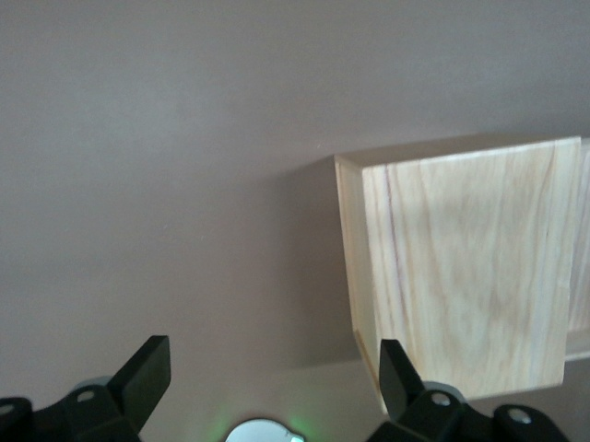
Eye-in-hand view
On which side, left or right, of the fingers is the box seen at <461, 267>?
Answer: Right
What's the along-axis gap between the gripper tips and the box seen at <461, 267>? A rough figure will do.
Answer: 11in
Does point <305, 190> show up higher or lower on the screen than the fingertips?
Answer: Higher
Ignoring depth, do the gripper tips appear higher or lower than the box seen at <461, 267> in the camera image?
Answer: Lower
